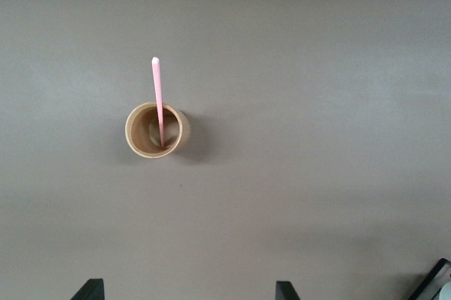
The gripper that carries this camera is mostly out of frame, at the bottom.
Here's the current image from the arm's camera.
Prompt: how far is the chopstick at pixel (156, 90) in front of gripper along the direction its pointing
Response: 22.6 cm ahead.

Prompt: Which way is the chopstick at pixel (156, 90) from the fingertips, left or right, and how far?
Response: Just about 5.7 cm left.

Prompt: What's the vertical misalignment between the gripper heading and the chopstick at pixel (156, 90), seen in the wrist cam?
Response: You need 15.1 cm up.

